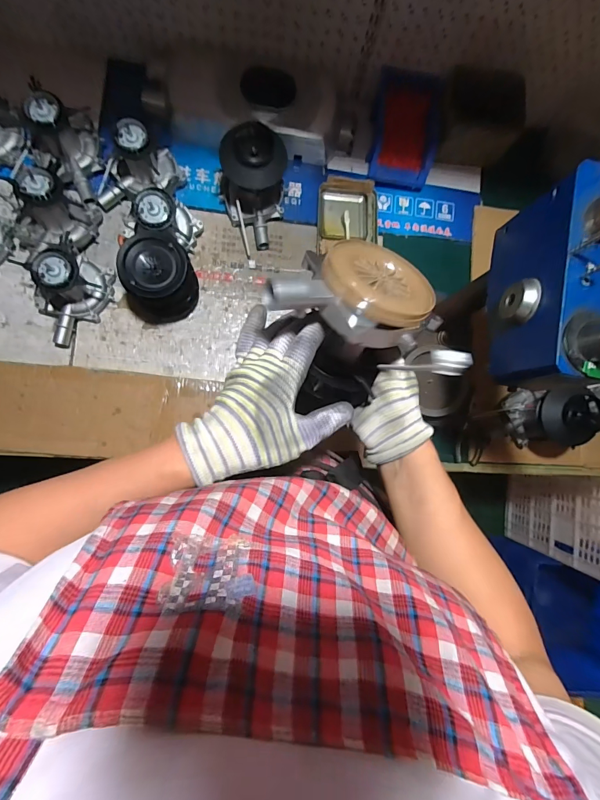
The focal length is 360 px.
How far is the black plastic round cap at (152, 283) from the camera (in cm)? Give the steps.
Opposite edges: (157, 232), (157, 324)
True size ≈ 15.3 cm
Size in the image = 324 - 232 = 92 px
Distance = focal length · true size / size in the image = 360 · 15.3 / 92 = 59.9 cm
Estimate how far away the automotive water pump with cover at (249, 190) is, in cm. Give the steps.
Opposite edges: (245, 122), (251, 261)
True size ≈ 23.9 cm
Size in the image = √((251 - 245)² + (261 - 122)²) = 139 px
Distance = focal length · true size / size in the image = 360 · 23.9 / 139 = 61.9 cm
